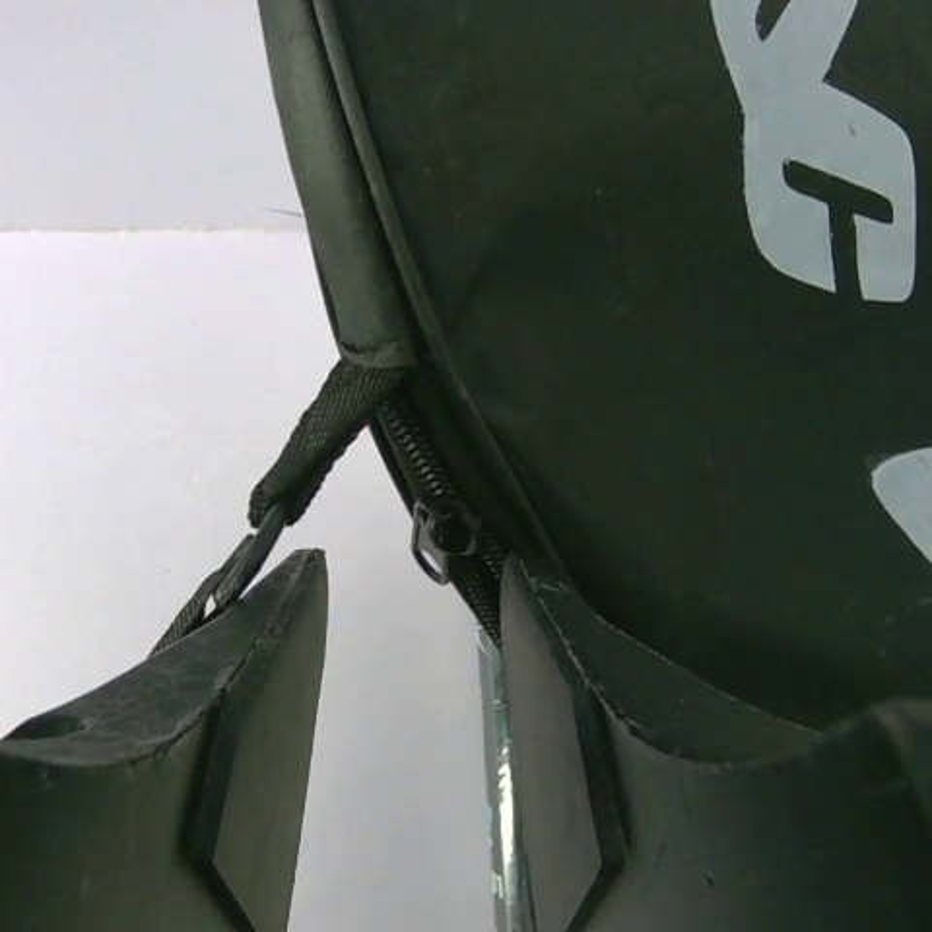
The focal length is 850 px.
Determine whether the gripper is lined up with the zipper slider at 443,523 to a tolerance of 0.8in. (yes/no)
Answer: yes
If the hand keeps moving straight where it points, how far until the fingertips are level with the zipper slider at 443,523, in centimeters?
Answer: 0.5cm
